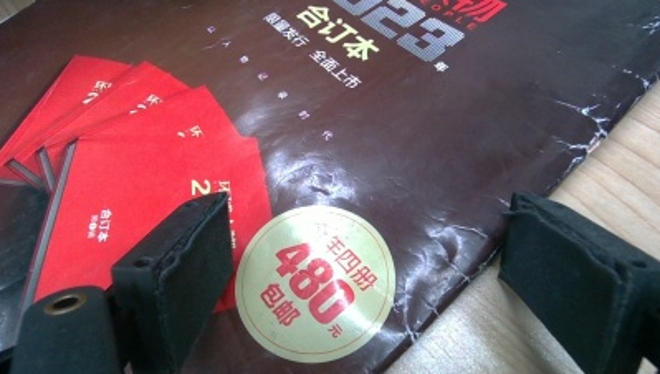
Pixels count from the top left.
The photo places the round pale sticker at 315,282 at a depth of 3.7 in.
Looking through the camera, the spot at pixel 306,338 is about 3.5 in away.
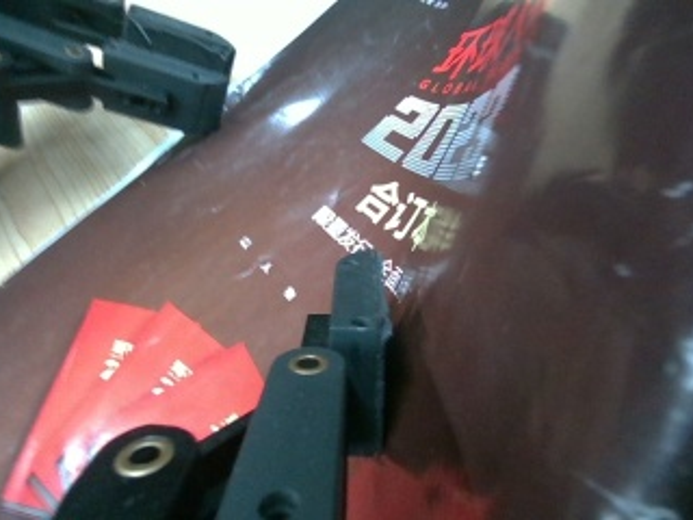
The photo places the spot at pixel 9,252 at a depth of 7.8 in.
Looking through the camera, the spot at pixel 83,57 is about 6.2 in away.
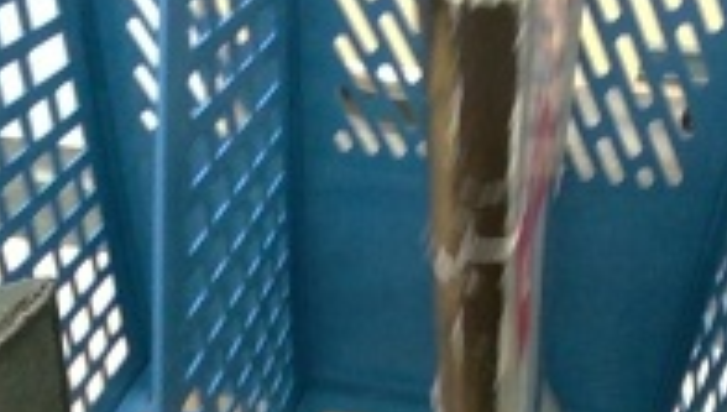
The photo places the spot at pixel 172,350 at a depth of 8.9 in.
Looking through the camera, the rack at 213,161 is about 9.4 in away.
